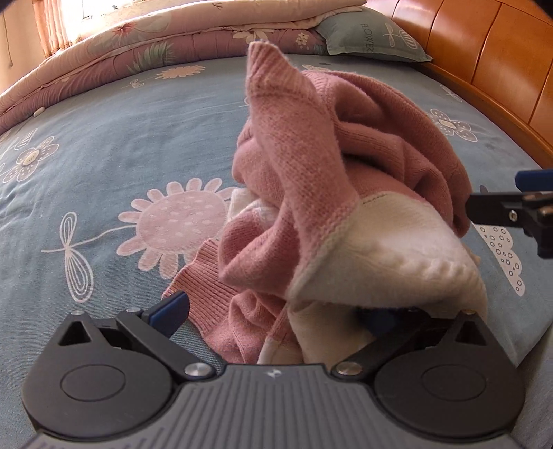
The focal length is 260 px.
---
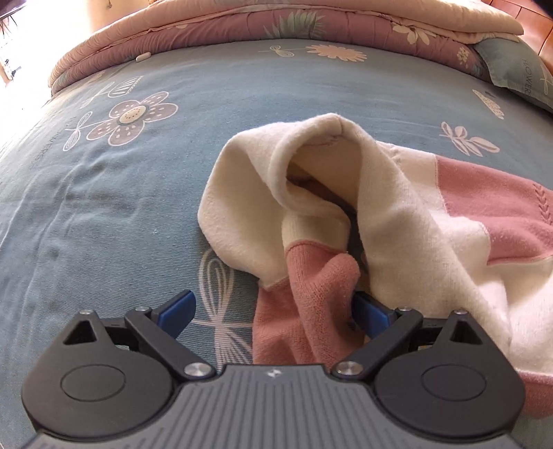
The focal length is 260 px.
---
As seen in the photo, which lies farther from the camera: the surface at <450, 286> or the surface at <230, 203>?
surface at <230, 203>
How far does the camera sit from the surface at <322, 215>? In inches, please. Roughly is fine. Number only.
5
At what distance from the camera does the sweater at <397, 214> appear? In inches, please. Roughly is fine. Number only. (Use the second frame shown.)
4
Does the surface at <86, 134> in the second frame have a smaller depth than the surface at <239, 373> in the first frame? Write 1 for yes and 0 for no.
0
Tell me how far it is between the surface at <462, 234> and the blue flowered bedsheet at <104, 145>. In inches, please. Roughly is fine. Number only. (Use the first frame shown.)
20
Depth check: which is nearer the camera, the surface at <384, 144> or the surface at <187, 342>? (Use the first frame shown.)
surface at <384, 144>
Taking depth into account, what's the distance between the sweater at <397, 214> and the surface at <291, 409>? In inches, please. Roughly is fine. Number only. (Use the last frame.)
4
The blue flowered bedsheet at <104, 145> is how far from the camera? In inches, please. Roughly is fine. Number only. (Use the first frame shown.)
14
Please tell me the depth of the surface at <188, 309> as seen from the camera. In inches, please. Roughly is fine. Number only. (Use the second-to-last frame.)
5
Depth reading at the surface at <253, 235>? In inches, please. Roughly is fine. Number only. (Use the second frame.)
7
